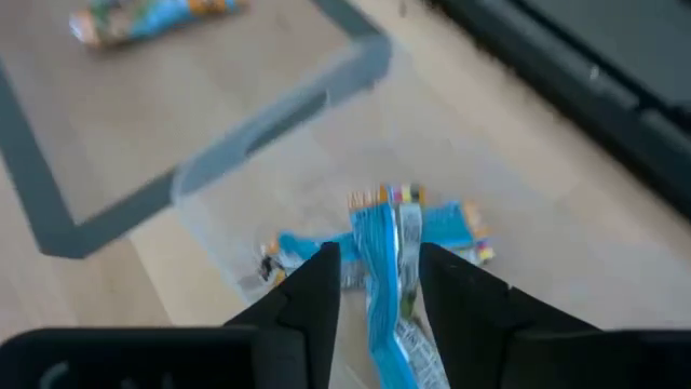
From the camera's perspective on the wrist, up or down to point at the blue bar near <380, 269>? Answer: Down.
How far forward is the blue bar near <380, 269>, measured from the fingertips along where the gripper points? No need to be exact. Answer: About 6cm.
